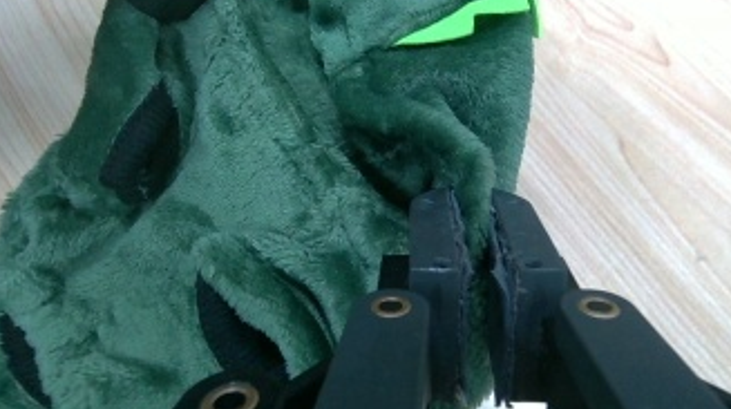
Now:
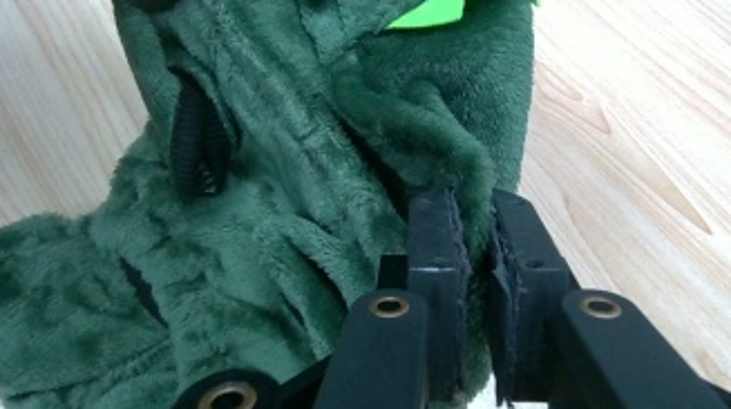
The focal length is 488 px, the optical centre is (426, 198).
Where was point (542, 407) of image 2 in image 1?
hidden
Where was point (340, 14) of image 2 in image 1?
moved
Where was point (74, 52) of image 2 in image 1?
[76, 17]
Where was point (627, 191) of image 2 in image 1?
[692, 129]
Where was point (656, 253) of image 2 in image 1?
out of view
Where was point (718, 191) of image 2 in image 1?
out of view
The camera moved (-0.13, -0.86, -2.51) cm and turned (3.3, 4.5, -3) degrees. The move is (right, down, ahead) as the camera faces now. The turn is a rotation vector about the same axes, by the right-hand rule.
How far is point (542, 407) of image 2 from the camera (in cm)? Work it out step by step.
In image 1: hidden, so can't triangulate
Estimated depth: about 19.4 cm
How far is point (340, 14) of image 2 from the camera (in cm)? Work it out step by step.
In image 1: it moved, so can't triangulate
Estimated depth: about 12.9 cm
